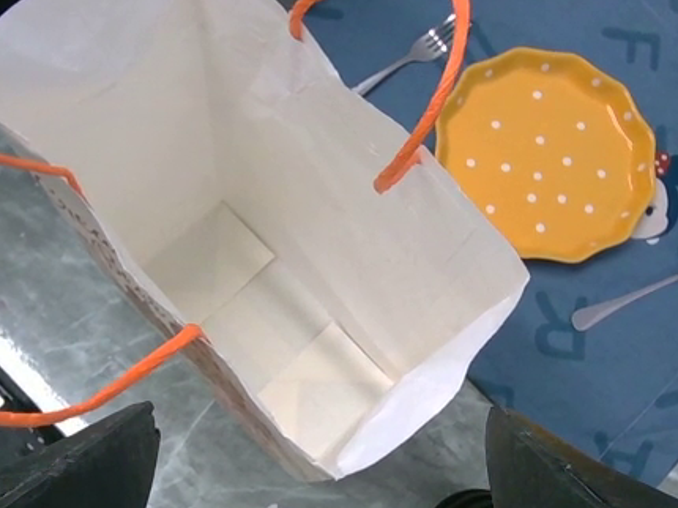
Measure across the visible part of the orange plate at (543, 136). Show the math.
True span ≈ 19.8 cm
Edges: (476, 64), (630, 236)
Span in the image = √((630 - 476)² + (236 - 64)²) = 231 px
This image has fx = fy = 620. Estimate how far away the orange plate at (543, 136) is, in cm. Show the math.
Distance = focal length · true span / span in the image = 620 · 19.8 / 231 = 53.1 cm
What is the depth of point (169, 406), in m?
0.481
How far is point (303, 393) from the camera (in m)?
0.492
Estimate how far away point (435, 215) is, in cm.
26.6
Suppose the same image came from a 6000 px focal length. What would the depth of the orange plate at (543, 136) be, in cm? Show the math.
Distance = focal length · true span / span in the image = 6000 · 19.8 / 231 = 514.3 cm
